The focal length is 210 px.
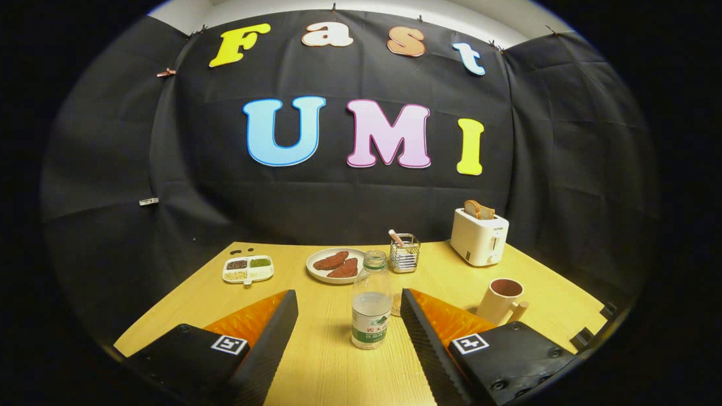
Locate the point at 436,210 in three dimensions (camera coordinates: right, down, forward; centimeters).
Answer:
(32.8, 3.7, 89.4)

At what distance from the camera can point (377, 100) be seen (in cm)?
77.2

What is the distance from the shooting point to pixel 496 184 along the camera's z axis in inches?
38.66

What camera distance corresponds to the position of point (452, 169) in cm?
89.2

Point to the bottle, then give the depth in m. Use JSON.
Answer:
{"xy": [372, 302], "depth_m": 0.252}

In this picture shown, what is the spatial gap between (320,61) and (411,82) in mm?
408

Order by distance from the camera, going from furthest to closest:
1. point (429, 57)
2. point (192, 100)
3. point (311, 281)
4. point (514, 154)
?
point (514, 154) > point (429, 57) > point (192, 100) > point (311, 281)

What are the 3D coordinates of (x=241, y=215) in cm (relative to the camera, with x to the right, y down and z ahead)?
(-46.5, 5.6, 74.7)

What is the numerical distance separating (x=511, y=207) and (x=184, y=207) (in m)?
1.661

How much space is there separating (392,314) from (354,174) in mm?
567

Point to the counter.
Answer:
[322,380]

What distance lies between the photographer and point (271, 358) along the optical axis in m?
0.070

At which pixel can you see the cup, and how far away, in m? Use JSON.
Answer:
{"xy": [503, 300], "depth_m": 0.282}

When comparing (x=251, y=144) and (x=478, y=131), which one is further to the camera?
(x=478, y=131)

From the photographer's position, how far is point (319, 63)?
2.303 ft

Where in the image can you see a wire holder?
(404, 253)

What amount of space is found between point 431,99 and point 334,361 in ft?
3.500

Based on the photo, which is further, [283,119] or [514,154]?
[514,154]

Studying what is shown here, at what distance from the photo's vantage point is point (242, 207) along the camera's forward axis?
736 millimetres

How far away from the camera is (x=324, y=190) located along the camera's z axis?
78.0 cm

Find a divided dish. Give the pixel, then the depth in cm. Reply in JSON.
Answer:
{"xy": [248, 269], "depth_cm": 51.9}

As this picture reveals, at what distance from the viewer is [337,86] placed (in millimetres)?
732

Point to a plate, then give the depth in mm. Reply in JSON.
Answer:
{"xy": [315, 273], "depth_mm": 563}
